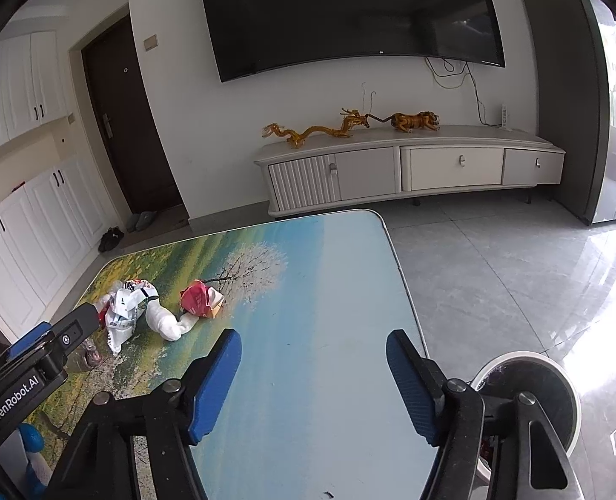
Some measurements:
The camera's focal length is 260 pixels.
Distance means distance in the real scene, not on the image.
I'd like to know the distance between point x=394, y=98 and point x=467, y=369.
~126.5 cm

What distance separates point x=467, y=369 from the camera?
~56.3 cm

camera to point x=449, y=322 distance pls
~70.6 cm

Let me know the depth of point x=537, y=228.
~96.6 cm

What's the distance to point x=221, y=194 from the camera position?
~147.1 cm

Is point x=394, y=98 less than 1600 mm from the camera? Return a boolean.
True

